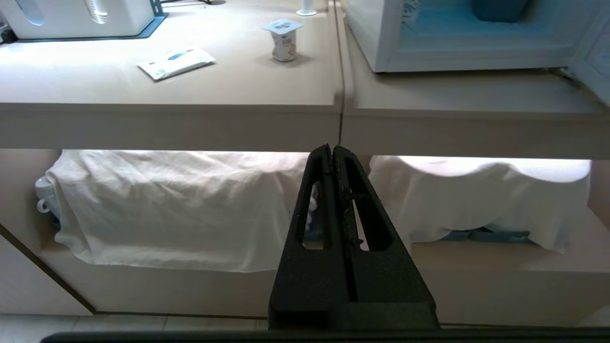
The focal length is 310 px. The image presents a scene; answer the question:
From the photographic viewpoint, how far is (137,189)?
2.718ft

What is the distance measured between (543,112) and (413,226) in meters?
0.424

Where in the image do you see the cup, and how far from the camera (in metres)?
(285, 39), 0.583 metres

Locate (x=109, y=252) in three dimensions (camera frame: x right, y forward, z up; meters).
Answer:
(-0.547, 0.866, -0.225)

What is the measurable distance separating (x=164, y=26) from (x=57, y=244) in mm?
684

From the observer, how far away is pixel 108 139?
1.811 ft

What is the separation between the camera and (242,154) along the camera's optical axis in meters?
0.835

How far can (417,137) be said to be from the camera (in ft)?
1.717

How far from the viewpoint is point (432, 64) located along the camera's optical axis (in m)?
0.541

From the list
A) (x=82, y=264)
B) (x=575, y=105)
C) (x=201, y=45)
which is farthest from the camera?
(x=82, y=264)

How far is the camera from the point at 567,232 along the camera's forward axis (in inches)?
32.06

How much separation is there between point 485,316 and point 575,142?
0.741m

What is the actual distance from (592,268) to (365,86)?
0.834 m

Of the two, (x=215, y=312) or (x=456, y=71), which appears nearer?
(x=456, y=71)

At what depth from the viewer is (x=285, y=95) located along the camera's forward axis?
20.25 inches

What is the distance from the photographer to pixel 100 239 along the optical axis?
2.875 ft

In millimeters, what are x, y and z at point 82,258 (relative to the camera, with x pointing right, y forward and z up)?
(-617, 854, -238)

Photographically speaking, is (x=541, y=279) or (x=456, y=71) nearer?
(x=456, y=71)
